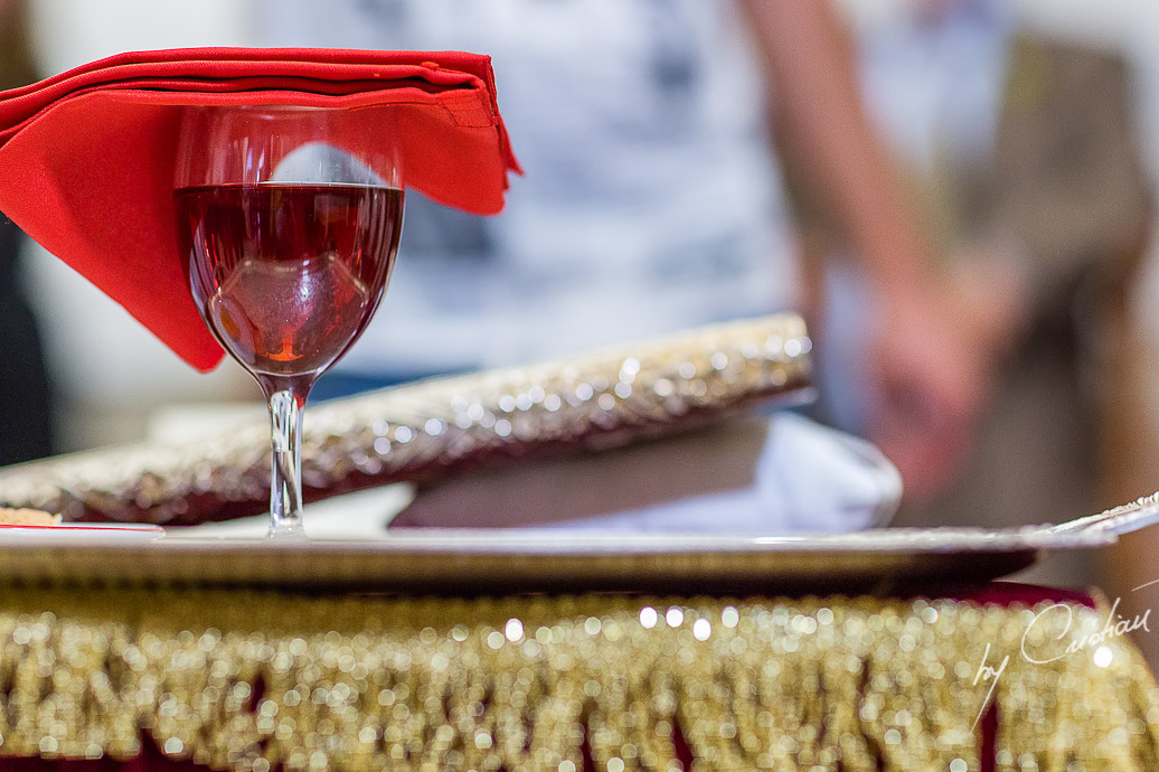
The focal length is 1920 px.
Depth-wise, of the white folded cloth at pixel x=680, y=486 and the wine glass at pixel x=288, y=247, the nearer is the wine glass.
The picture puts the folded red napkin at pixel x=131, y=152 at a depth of 0.69 meters.
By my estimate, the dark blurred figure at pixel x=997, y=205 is 2.72 meters from the camera.
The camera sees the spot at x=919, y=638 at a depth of 0.61 meters.
